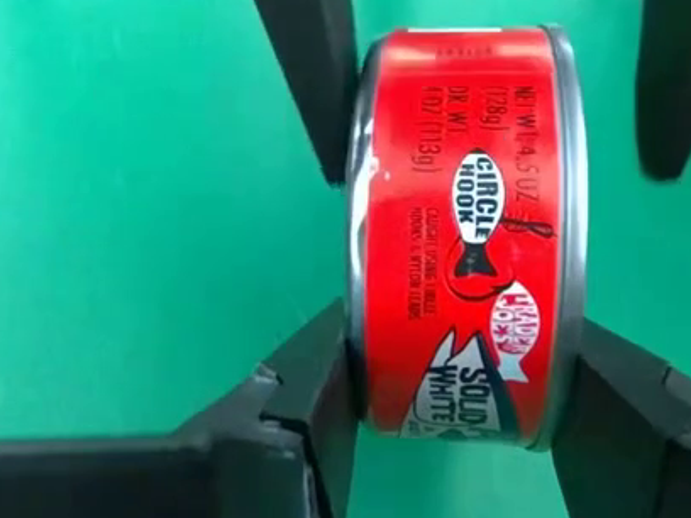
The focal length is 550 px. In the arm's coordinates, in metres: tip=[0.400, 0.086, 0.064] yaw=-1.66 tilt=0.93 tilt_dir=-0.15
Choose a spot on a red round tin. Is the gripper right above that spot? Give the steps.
Red round tin: pixel (458, 229)
Going straight down, the gripper lands at: (447, 321)
Offset right in the image ≈ -0.004 m
Offset up in the image ≈ 0.000 m
Image right, in the arm's axes = (cos(yaw), sin(yaw)) = (cos(-1.66), sin(-1.66)) = (-0.089, -0.996)
Image up, in the arm's axes = (-sin(yaw), cos(yaw)) = (0.996, -0.089)
Move = offset right × image right + offset up × image up = -0.004 × (-0.089, -0.996) + 0.000 × (0.996, -0.089) = (0.000, 0.004) m
Goal = tip + move = (0.400, 0.086) + (0.000, 0.004) = (0.400, 0.090) m
Distance to move = √(0.000² + 0.004²) = 0.004 m
Lined up (within 0.02 m)? 0.004 < 0.02, so yes
